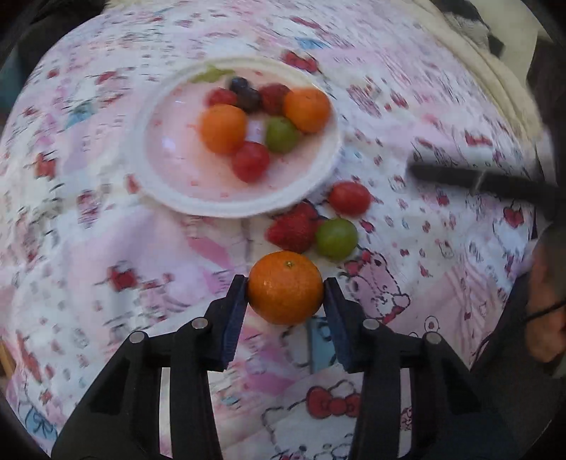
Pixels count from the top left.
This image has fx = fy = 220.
the patterned bedspread located at x=406, y=105 vs the orange located at x=284, y=287 nearer camera ... the orange
the orange located at x=284, y=287 width estimate ... 0.039 m
